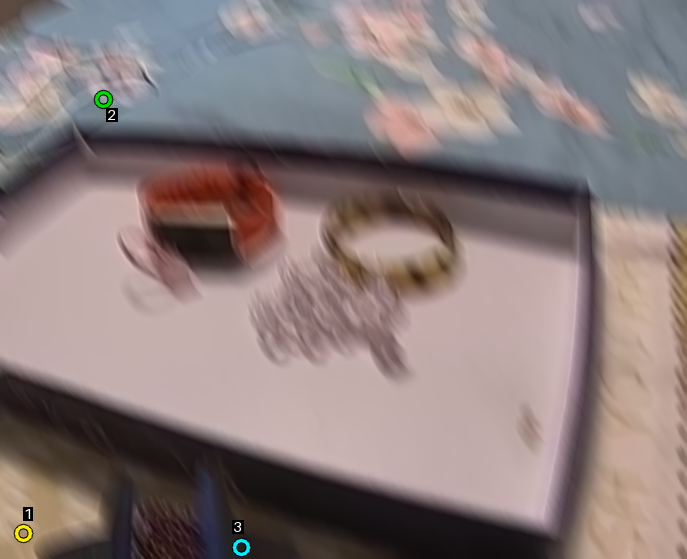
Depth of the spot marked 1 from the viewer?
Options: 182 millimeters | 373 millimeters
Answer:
182 millimeters
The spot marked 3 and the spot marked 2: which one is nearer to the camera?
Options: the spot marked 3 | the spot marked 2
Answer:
the spot marked 3
